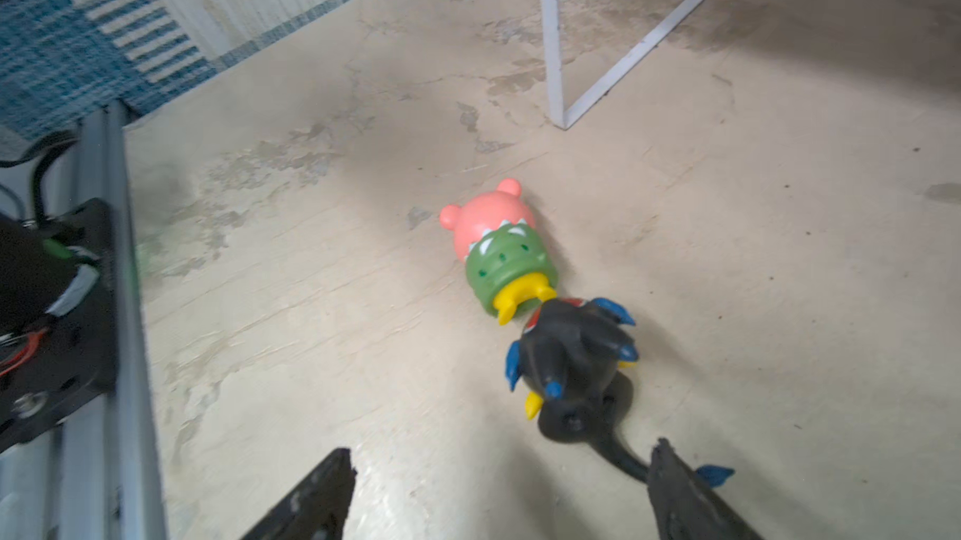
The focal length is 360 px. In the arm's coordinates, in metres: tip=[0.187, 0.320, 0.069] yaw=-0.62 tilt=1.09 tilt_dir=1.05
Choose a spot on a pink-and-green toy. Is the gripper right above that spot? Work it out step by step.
Pink-and-green toy: at (502, 244)
Where the gripper would land: (526, 495)
Offset right in the picture ~ 0.000 m
Offset up in the picture ~ 0.086 m
Picture right, in the arm's axes = (cos(yaw), sin(yaw)) = (cos(-0.62), sin(-0.62)) = (0.814, -0.581)
Picture up, in the arm's axes = (-sin(yaw), cos(yaw)) = (0.581, 0.814)
Move = offset right * picture right + offset up * picture up = 0.000 * (0.814, -0.581) + 0.086 * (0.581, 0.814) = (0.050, 0.070) m
Goal = tip + move = (0.187, 0.320) + (0.050, 0.070) = (0.237, 0.390) m
Distance to move = sqrt(0.050**2 + 0.070**2) = 0.086 m
Lined up (within 0.02 m)? 0.086 >= 0.02, so no
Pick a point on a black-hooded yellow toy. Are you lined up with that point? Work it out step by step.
Black-hooded yellow toy: at (571, 363)
Where the gripper would land: (526, 495)
Offset right in the picture ~ 0.023 m
Offset up in the picture ~ 0.028 m
Picture right, in the arm's axes = (cos(yaw), sin(yaw)) = (cos(-0.62), sin(-0.62)) = (0.814, -0.581)
Picture up, in the arm's axes = (-sin(yaw), cos(yaw)) = (0.581, 0.814)
Move = offset right * picture right + offset up * picture up = 0.023 * (0.814, -0.581) + 0.028 * (0.581, 0.814) = (0.035, 0.009) m
Goal = tip + move = (0.187, 0.320) + (0.035, 0.009) = (0.222, 0.329) m
Distance to move = sqrt(0.035**2 + 0.009**2) = 0.036 m
Lined up (within 0.02 m)? 0.036 >= 0.02, so no
